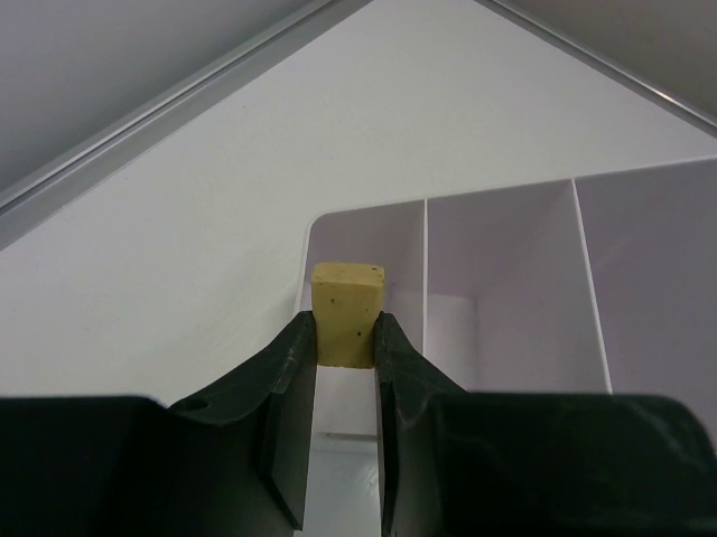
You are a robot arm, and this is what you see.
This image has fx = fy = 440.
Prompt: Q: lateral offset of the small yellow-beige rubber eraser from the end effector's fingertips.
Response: 2 millimetres right

